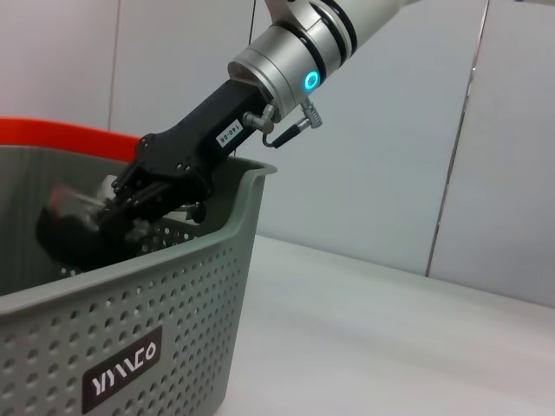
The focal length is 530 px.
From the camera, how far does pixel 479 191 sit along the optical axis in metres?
0.833

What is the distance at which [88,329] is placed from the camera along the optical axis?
0.227 meters

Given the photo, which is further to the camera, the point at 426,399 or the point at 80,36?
the point at 80,36

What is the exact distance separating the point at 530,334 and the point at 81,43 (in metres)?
0.638

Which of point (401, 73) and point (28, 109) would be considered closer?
point (28, 109)

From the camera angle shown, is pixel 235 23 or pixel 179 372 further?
pixel 235 23

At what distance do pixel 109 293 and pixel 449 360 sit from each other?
0.438 meters

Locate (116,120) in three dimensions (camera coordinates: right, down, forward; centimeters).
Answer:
(-26.1, -15.4, 89.3)

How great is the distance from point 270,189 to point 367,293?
0.310 meters

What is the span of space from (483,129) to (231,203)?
54.8 centimetres

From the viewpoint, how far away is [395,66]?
33.81 inches

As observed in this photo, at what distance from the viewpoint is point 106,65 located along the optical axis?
0.607 meters

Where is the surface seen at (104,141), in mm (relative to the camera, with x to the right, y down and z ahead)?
(-147, -61, 467)

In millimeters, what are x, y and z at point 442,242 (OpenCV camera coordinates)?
(277, 50, 863)

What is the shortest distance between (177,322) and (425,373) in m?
0.322

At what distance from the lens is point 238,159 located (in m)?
0.417

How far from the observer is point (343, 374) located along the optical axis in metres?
0.496

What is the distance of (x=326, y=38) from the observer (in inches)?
16.64

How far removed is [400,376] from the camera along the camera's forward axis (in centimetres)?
51.0

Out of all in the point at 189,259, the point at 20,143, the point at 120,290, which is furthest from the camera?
the point at 20,143

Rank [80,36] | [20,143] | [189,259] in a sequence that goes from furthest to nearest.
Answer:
[80,36], [20,143], [189,259]

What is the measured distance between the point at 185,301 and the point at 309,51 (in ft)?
0.757

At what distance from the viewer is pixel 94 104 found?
0.601 metres
